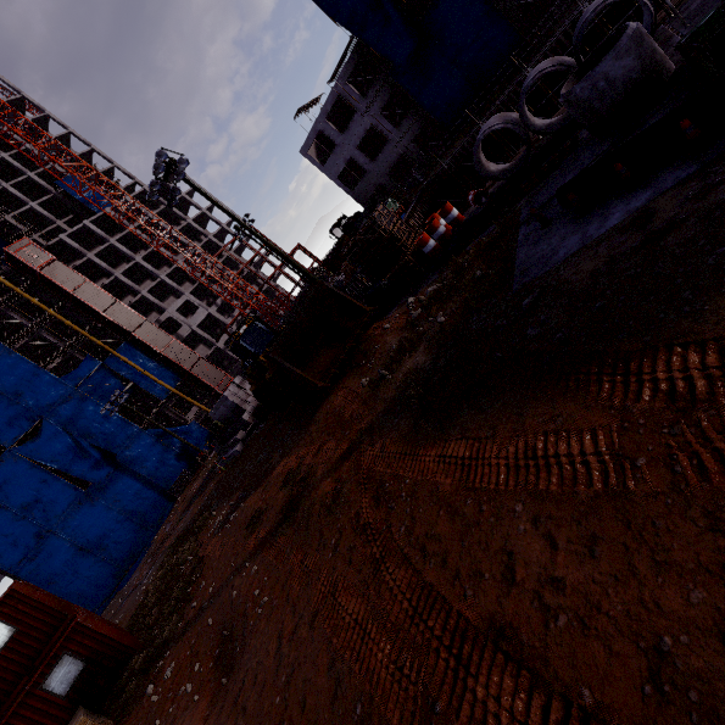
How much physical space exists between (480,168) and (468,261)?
14.1 ft

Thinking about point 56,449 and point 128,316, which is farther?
point 128,316

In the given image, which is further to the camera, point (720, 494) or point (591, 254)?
point (591, 254)

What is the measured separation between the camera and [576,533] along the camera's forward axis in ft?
12.1

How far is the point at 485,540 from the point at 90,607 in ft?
150

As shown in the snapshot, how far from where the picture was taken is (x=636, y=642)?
2.83m

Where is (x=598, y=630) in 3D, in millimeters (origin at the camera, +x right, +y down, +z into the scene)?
(1795, 2036, 3056)

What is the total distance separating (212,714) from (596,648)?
7421mm

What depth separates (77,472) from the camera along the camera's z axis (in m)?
39.1

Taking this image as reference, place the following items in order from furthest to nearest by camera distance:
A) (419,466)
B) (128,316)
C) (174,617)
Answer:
1. (128,316)
2. (174,617)
3. (419,466)

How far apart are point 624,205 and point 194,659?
13.5 m

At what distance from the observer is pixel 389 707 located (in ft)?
13.6

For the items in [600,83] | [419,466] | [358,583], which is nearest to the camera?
[358,583]

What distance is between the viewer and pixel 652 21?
29.9 feet

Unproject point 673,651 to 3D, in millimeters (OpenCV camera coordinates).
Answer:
(2023, 1880, 2633)

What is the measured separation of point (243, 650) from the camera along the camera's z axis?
778 cm

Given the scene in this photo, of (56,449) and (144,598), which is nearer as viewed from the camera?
(144,598)

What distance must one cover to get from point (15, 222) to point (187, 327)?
2639 cm

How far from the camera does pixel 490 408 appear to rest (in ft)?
19.4

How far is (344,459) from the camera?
9411 mm

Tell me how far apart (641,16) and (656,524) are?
1324 inches

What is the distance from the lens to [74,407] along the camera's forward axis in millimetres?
41484

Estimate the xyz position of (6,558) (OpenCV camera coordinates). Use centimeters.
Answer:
(-3128, 1721, 3402)
